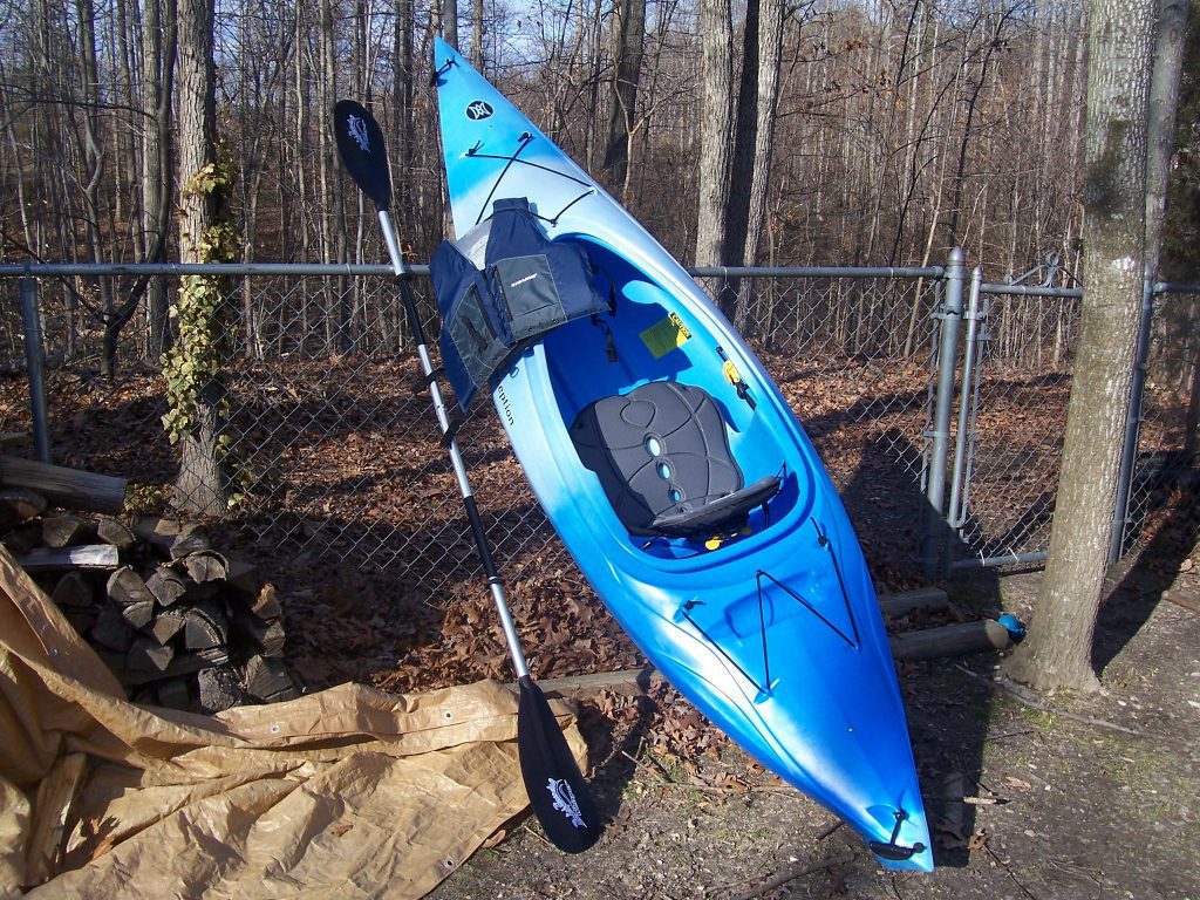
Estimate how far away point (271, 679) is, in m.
3.293
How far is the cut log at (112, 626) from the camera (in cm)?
314.3
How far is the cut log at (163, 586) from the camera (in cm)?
318.0
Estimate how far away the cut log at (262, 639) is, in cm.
337.5
